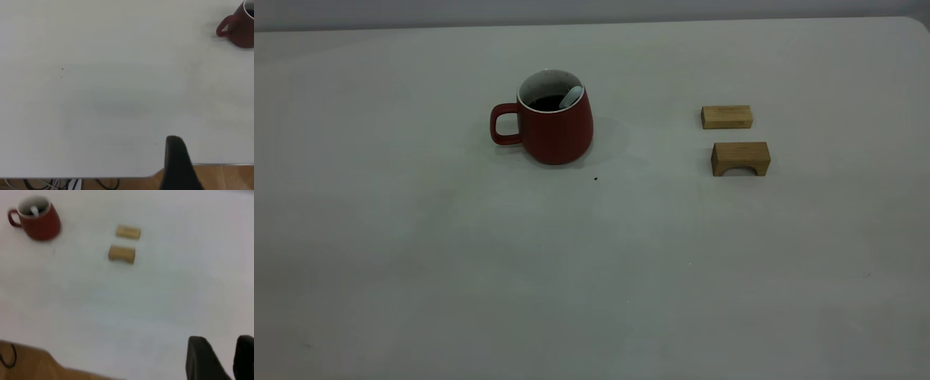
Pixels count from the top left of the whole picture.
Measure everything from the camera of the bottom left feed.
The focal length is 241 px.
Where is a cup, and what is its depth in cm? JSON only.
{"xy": [37, 224], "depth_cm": 57.7}
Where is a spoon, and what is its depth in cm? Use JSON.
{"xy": [34, 209], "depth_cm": 59.8}
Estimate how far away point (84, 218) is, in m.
0.677
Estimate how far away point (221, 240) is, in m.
0.640
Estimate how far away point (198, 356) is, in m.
0.100
